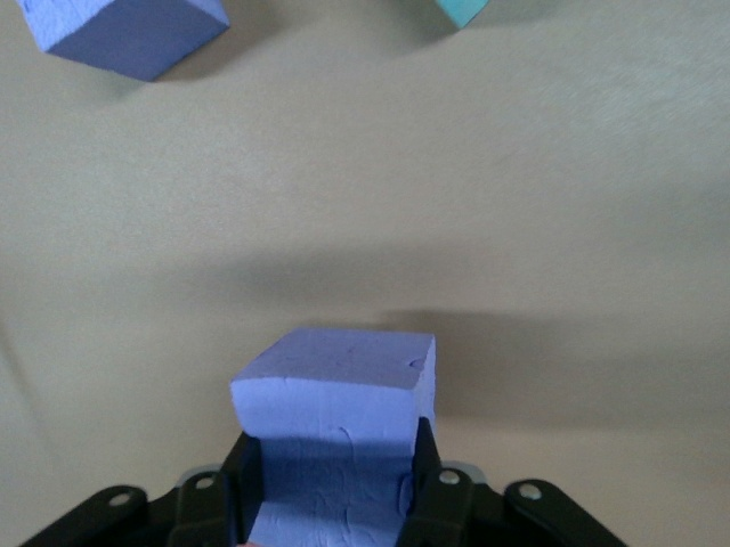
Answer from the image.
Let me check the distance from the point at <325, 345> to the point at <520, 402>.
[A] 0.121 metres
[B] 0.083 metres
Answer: A
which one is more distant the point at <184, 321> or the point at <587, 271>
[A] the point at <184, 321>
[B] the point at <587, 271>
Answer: A
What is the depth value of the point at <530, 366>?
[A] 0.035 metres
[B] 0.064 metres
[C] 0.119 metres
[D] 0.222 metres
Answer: D
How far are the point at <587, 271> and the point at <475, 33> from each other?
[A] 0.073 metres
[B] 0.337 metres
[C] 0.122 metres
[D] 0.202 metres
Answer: C
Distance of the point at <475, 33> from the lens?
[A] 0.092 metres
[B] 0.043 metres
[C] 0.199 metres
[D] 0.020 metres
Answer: C
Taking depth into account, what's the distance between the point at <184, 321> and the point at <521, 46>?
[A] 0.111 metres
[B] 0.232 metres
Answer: B
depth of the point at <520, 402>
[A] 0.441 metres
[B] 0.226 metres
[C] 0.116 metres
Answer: B
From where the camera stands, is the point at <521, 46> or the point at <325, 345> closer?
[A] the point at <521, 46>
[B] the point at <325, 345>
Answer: B
